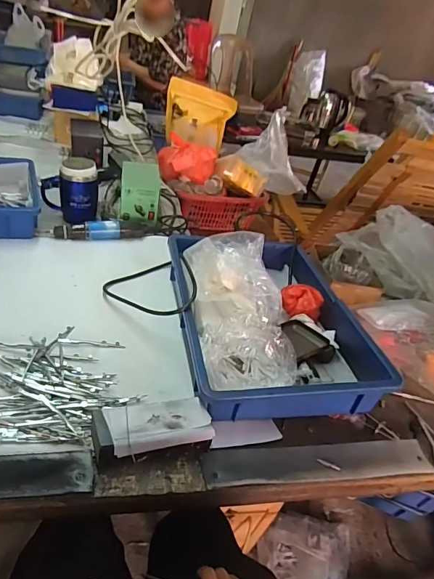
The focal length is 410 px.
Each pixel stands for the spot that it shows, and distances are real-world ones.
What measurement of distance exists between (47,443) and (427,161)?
1414 millimetres

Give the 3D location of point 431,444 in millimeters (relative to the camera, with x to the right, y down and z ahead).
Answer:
(323, 241, 659)

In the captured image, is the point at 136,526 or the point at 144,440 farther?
the point at 136,526

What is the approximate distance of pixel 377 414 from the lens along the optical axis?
2.273 feet

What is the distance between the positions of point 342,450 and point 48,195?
0.908 m

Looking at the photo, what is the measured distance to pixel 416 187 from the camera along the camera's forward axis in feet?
5.165

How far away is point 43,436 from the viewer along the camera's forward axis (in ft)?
1.602

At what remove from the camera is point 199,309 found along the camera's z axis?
29.15 inches

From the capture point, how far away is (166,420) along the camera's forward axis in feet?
1.687

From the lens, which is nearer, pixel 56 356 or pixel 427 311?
pixel 56 356

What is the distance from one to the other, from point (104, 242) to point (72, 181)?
6.12 inches

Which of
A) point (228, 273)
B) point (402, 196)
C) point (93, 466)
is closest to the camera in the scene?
point (93, 466)

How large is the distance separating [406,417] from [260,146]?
37.26 inches

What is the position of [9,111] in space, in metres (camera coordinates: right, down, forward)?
(-0.804, -0.674, 1.611)

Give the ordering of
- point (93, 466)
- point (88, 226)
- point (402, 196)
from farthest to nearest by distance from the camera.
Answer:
point (402, 196) → point (88, 226) → point (93, 466)

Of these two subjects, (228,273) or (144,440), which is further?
(228,273)

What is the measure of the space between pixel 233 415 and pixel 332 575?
0.819 metres

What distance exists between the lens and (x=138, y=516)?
1124 millimetres

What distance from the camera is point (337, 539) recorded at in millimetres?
1158

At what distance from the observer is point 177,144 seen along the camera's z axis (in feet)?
4.320

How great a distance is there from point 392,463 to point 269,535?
0.644 metres

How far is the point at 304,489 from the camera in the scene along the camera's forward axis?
0.548 metres

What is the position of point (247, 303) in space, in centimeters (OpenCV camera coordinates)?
(4.7, 2.8, 72.8)
